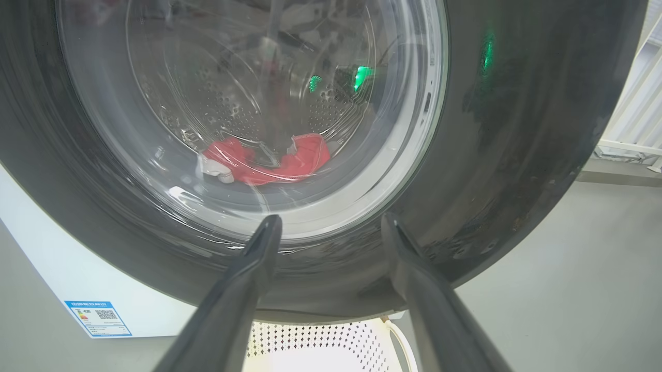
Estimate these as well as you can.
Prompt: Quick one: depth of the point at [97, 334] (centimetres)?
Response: The depth is 41.9 centimetres.

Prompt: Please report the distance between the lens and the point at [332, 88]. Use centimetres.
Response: 30.8 centimetres from the camera.

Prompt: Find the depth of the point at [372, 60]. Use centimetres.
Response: The depth is 26.9 centimetres.

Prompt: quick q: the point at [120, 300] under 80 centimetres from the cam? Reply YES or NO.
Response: YES

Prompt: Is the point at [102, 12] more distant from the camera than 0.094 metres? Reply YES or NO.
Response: YES

